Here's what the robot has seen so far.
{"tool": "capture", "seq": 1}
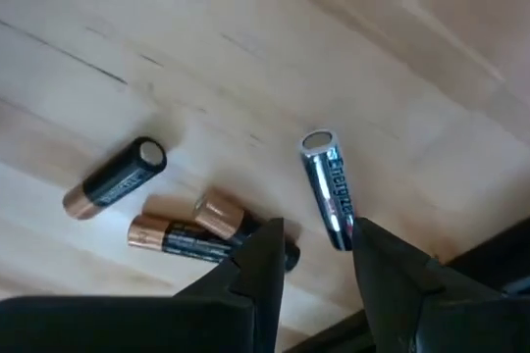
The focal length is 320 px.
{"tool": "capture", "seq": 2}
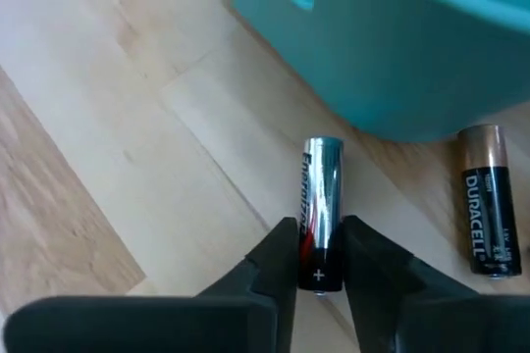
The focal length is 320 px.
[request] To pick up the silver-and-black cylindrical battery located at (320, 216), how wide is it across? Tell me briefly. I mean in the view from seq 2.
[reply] Just about 1.1 cm.
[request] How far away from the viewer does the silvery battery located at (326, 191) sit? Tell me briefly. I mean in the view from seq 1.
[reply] Maybe 10.7 cm.
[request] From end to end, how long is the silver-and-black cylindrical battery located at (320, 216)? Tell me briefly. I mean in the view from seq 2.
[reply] 4.4 cm, roughly.
